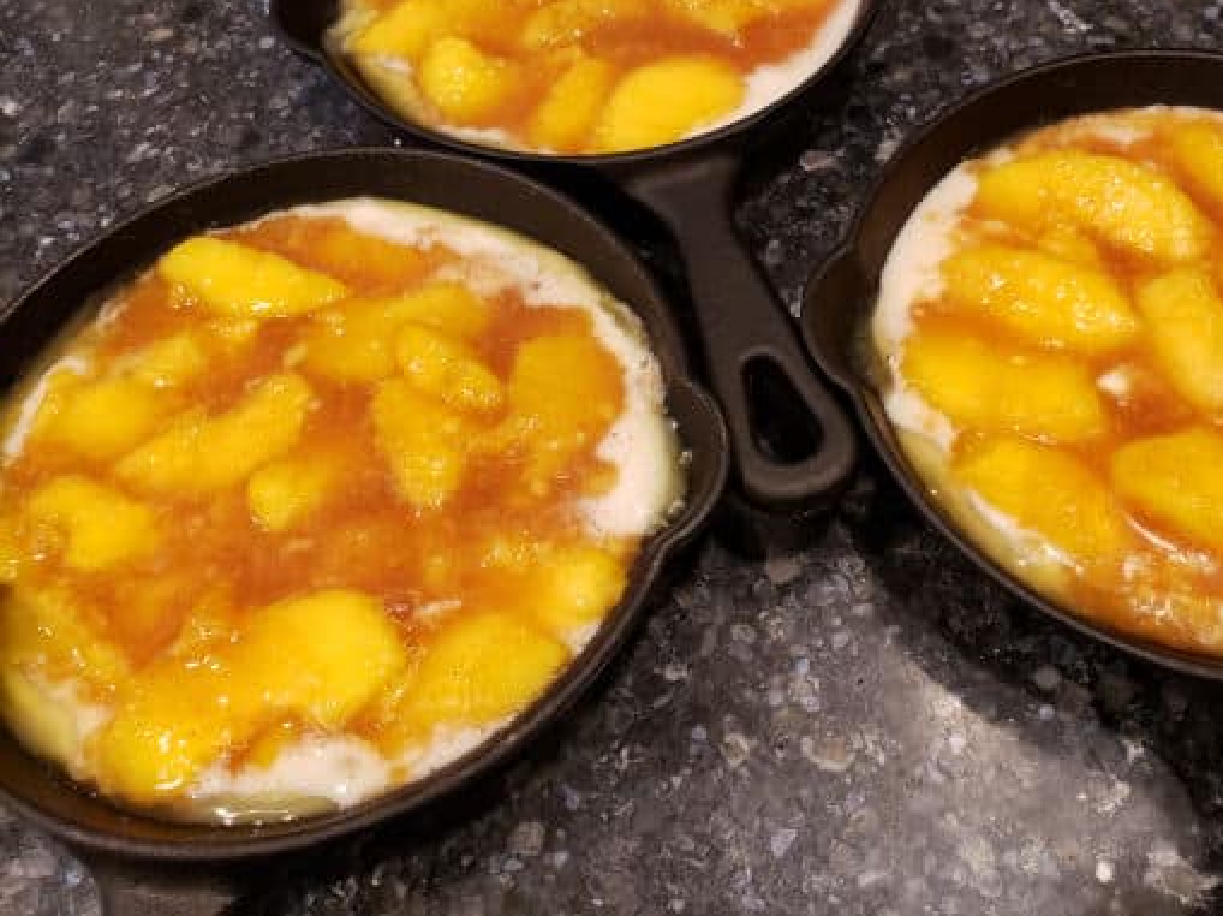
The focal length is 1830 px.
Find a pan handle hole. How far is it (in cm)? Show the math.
Position in the image: (779, 414)
Edges: (753, 357), (801, 460)
Span in the image = sqrt((801 - 753)**2 + (460 - 357)**2) = 114 px
Actual span ~ 2.5 cm
Depth = focal length * actual span / span in the image = 1830 * 2.5 / 114 = 40.1 cm
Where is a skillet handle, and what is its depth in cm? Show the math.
Position in the image: (753, 345)
Edges: (681, 162), (815, 508)
Span in the image = sqrt((815 - 681)**2 + (508 - 162)**2) = 371 px
Actual span ~ 8.1 cm
Depth = focal length * actual span / span in the image = 1830 * 8.1 / 371 = 40.0 cm
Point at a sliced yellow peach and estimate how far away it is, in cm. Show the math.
Position in the image: (1096, 203)
Edges: (979, 176), (1212, 232)
Span in the image = sqrt((1212 - 979)**2 + (232 - 176)**2) = 240 px
Actual span ~ 5.5 cm
Depth = focal length * actual span / span in the image = 1830 * 5.5 / 240 = 41.9 cm
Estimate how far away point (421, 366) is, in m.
0.397
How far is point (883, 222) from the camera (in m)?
0.414
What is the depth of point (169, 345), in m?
0.406
